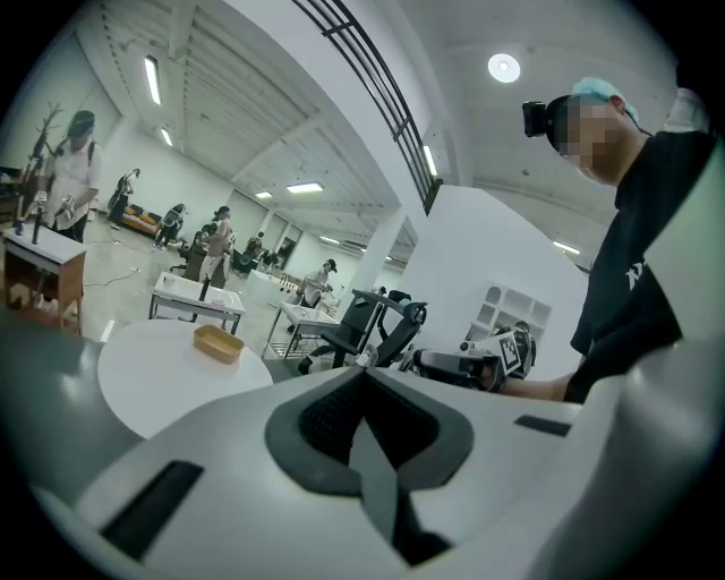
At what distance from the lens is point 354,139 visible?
1380 millimetres

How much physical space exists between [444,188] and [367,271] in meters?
2.418

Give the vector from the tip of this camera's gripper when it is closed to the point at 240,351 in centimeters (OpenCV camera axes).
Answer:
(-40.2, 15.4, 36.5)

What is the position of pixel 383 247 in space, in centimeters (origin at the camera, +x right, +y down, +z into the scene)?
(31.0, -57.0, 230.3)

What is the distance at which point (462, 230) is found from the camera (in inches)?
99.11

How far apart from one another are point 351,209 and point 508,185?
486.9 cm

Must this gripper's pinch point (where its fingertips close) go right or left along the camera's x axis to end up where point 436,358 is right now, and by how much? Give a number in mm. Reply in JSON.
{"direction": "right", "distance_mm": 97}

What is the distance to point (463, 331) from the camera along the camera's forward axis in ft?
6.976

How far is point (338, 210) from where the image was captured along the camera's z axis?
3.714m

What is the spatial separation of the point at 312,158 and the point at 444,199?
2.463 metres

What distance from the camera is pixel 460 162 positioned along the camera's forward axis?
11.021ft

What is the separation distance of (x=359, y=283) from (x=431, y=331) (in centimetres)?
126.6

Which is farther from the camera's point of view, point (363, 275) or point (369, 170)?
point (363, 275)

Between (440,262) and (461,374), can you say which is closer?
(461,374)

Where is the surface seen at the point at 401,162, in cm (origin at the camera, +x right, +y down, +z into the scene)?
(52.6, -163.6, 188.7)

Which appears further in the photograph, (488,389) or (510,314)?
(510,314)

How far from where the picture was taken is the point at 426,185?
288.7cm

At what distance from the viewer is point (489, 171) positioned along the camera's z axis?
3.752 m

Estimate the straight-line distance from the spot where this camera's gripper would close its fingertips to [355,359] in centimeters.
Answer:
115.9

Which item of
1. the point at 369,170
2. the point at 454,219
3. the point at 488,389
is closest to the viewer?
the point at 488,389

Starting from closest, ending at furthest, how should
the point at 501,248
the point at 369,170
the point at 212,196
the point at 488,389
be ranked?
the point at 488,389
the point at 369,170
the point at 501,248
the point at 212,196

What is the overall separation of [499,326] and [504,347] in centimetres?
229.0

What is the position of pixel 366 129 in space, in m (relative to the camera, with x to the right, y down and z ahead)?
(0.055, -1.578, 1.330)

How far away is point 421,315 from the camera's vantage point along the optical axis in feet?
3.907

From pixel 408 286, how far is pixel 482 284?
114.9 cm

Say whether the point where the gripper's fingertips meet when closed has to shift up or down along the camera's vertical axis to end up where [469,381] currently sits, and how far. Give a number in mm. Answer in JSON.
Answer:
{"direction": "down", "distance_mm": 87}

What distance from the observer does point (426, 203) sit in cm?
303.8
